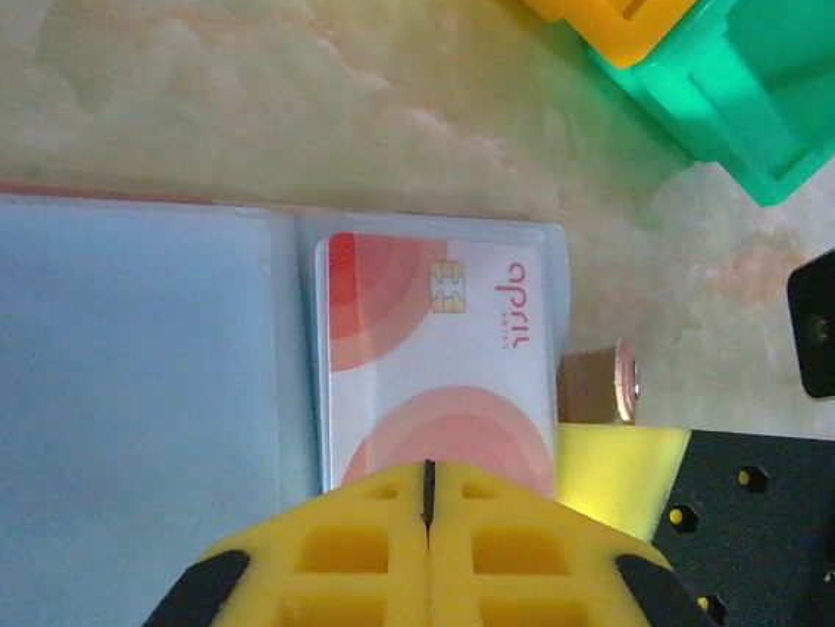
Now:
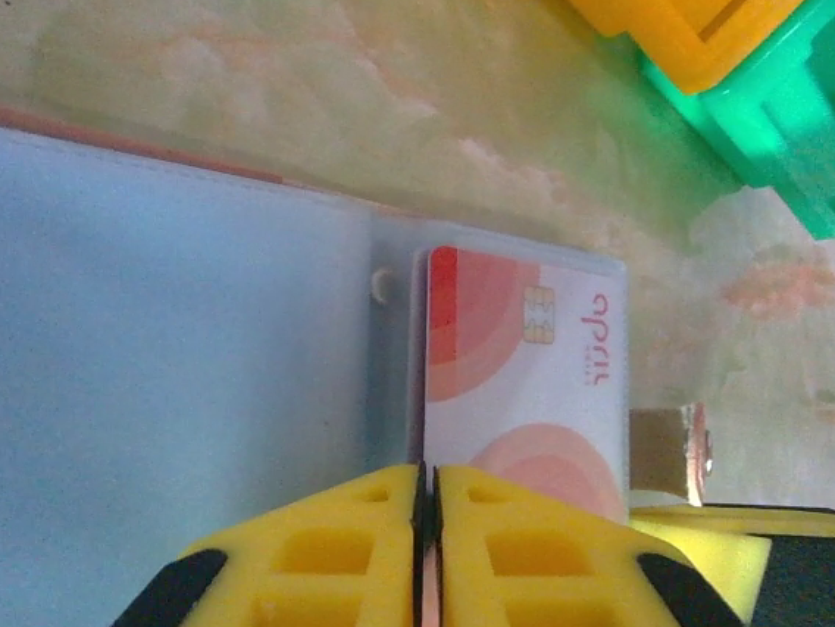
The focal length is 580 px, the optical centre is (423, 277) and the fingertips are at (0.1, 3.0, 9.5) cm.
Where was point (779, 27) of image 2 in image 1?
[695, 4]
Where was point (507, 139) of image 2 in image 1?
[457, 110]
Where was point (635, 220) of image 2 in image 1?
[584, 186]
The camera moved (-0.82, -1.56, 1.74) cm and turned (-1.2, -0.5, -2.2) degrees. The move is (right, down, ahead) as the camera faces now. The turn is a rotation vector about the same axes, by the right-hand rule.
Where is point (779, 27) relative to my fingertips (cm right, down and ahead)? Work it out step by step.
Match in image 1: (695, 4)
Lens distortion: small
With the camera's turn undone = (695, 4) rotated by (1.2, 0.5, 2.2) degrees = (715, -1)
Shift in x = 715 − 779 = -64 px
Pixels from centre = 715 − 423 = 292 px
Depth = (focal length × move right − pixels from centre × move ahead) / shift = (580 × (-0.82) − 292 × 1.74) / (-64) = (-475.6 − 508.08) / (-64) = -983.68 / (-64) = 15.4 cm
Right of the camera ≈ 9.6 cm
Down from the camera ≈ -6.7 cm
Offset = (right, down, depth) − fingertips = (9.6, -6.7, 15.4) − (0.1, 3.0, 9.5) = (9.5, -9.7, 5.9) cm
Between the fingers? no
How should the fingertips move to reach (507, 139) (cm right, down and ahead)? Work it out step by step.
Match in image 1: (457, 110)
Lens distortion: small
With the camera's turn undone = (457, 110) rotated by (1.2, 0.5, 2.2) degrees = (469, 98)
Shift in y = 98 − 139 = -41 px
Pixels from centre = 98 − 277 = -179 px
Depth = (focal length × move down − pixels from centre × move ahead) / shift = (580 × (-1.56) − (-179) × 1.74) / (-41) = (-904.8 − (-311.46)) / (-41) = -593.34 / (-41) = 14.5 cm
Right of the camera = (x − centre x) × depth / focal length = (507 − 423) × 14.5 / 580 = 2.1 cm
Down from the camera = (y − centre y) × depth / focal length = (139 − 277) × 14.5 / 580 = -3.5 cm
Offset = (right, down, depth) − fingertips = (2.1, -3.5, 14.5) − (0.1, 3.0, 9.5) = (2.0, -6.5, 5.0) cm
Between the fingers? no
